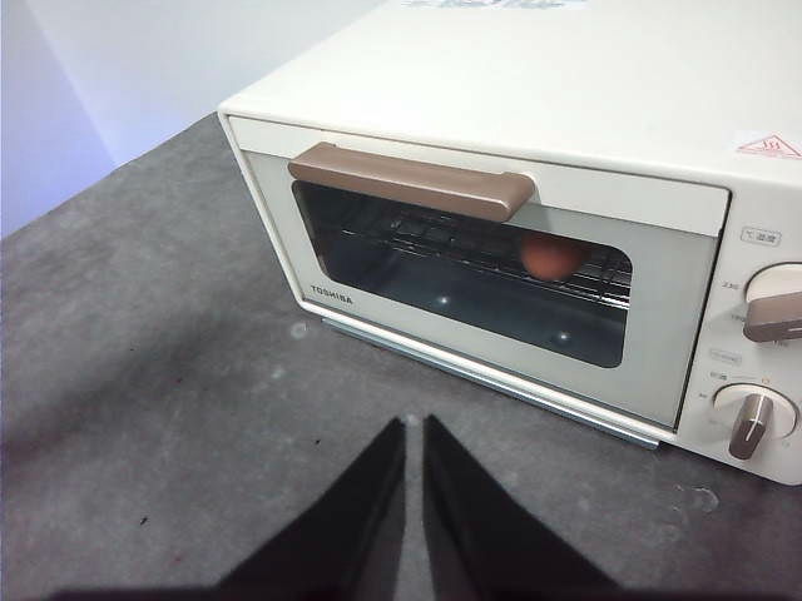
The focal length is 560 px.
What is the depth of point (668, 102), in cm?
26.2
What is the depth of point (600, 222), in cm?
25.8
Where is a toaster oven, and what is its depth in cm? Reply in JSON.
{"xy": [539, 199], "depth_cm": 26.7}
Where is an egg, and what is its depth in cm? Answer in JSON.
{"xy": [553, 257], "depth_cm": 33.2}
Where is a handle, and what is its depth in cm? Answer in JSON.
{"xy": [491, 197], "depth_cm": 25.1}
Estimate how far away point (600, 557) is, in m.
0.313
